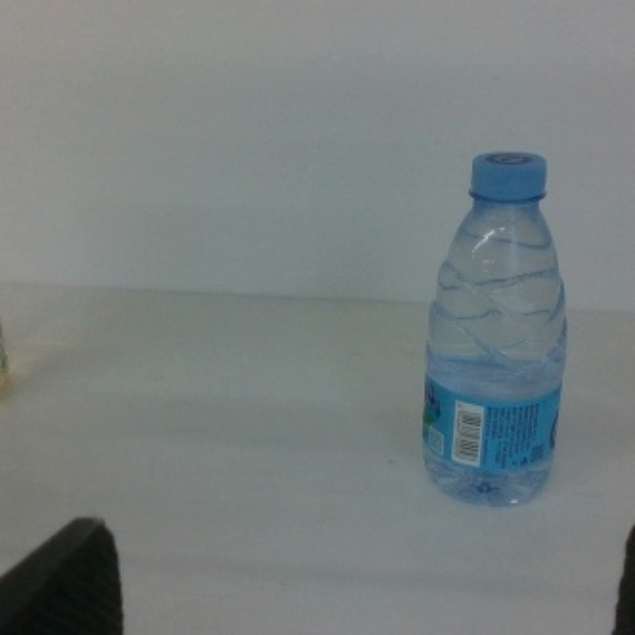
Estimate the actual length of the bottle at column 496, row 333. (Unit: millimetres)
163
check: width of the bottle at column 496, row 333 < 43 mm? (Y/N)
N
